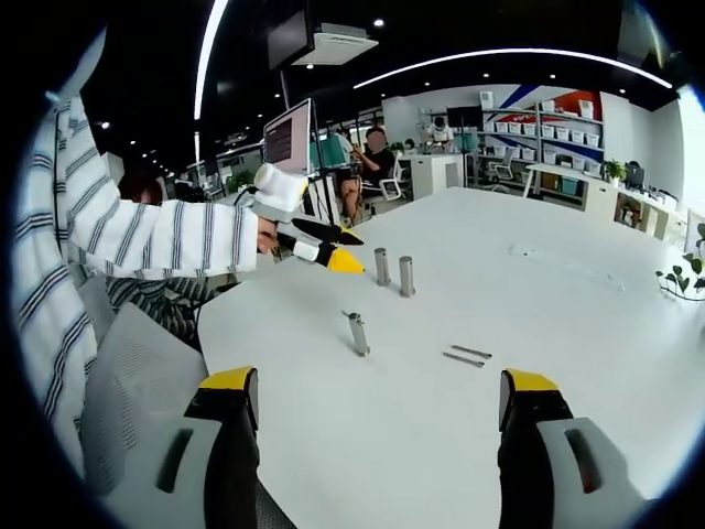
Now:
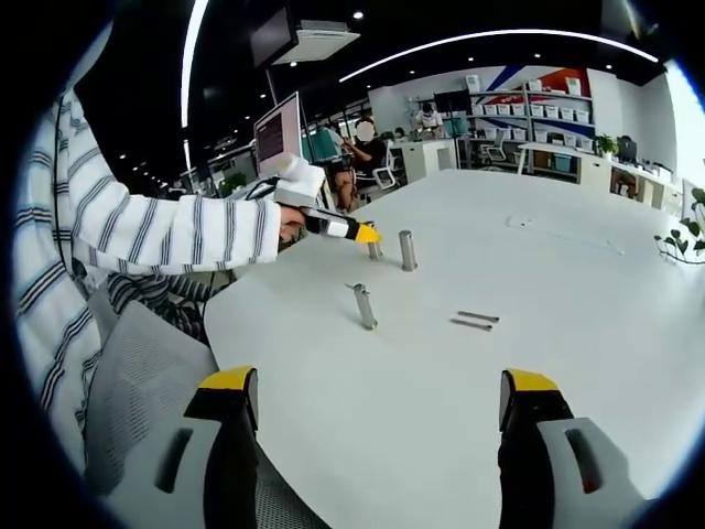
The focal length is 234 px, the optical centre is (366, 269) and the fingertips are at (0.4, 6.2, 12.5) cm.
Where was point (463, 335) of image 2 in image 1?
[456, 370]
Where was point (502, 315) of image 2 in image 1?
[495, 351]
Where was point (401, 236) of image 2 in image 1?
[401, 261]
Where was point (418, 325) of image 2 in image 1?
[410, 356]
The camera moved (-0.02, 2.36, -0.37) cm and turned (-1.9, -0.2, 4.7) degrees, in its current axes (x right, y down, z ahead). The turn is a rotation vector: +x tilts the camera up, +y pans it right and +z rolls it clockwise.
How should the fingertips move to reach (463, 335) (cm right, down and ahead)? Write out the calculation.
Match in image 1: (456, 370)
Lens distortion: too large to triangulate
Estimated depth ≈ 24.2 cm
Right of the camera ≈ 11.0 cm
Down from the camera ≈ 7.4 cm
From the fingertips = (right, down, depth) − fingertips = (11.0, 7.4, 24.2) − (0.4, 6.2, 12.5) = (10.6, 1.2, 11.7) cm
Is that point where the fingertips would close? no
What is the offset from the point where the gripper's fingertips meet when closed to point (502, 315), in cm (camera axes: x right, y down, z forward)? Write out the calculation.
Match in image 1: (495, 351)
Lens distortion: too large to triangulate
Estimated depth ≈ 24.9 cm
Right of the camera ≈ 16.7 cm
Down from the camera ≈ 5.6 cm
From the fingertips = (right, down, depth) − fingertips = (16.7, 5.6, 24.9) − (0.4, 6.2, 12.5) = (16.3, -0.6, 12.4) cm
Is that point where the fingertips would close? no
